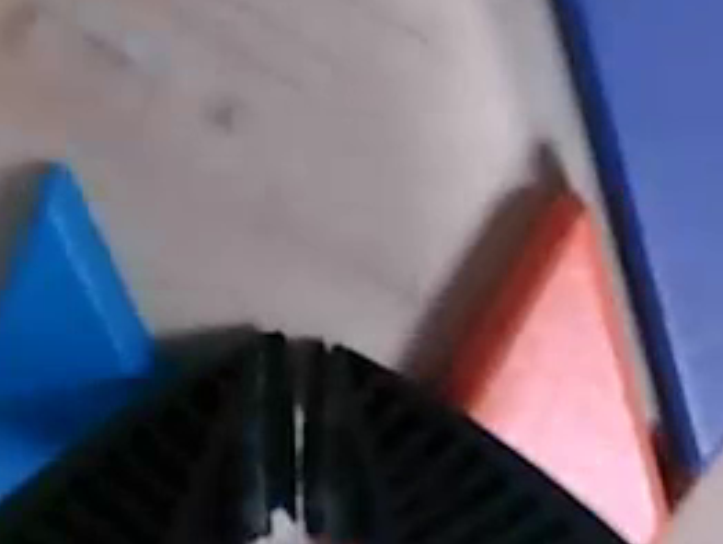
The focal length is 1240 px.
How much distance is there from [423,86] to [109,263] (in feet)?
0.110

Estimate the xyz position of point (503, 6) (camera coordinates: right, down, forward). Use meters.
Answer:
(0.013, -0.023, 0.109)

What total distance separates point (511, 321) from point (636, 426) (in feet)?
0.053

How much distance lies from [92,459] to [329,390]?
2.2 cm

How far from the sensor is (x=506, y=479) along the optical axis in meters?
0.105

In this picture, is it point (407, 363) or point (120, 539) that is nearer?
point (120, 539)

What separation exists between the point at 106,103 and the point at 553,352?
0.046 metres

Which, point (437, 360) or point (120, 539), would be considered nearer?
point (120, 539)

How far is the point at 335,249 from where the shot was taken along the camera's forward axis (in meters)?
0.117

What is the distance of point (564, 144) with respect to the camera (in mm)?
114

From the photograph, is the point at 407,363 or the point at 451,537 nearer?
the point at 451,537

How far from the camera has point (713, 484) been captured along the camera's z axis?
121 mm

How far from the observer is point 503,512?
10.2 cm

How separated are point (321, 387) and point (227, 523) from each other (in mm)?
15

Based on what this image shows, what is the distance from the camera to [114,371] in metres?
0.117

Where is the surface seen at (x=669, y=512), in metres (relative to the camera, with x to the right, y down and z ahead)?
(0.030, 0.023, 0.123)

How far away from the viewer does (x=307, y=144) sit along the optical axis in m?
0.113

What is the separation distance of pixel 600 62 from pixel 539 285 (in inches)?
0.82

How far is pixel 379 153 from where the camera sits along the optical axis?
11.3 cm

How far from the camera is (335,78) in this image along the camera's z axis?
0.363 ft

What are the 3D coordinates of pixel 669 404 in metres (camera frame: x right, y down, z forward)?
(0.029, 0.012, 0.118)
